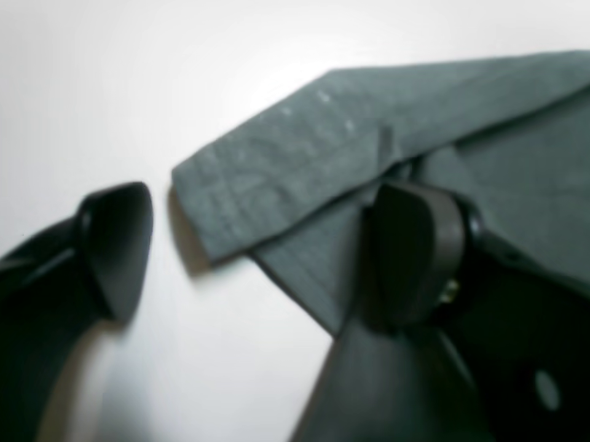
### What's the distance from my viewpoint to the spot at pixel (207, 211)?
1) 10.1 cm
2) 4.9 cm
1)

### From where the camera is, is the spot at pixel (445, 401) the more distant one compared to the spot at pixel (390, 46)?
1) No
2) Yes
1)

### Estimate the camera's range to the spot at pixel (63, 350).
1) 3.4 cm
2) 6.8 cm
2)

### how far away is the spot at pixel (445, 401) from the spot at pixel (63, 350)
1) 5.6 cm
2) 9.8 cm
2)

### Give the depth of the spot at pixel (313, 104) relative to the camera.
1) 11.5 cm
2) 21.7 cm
1)

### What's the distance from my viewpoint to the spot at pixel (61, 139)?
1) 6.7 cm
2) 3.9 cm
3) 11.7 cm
3)

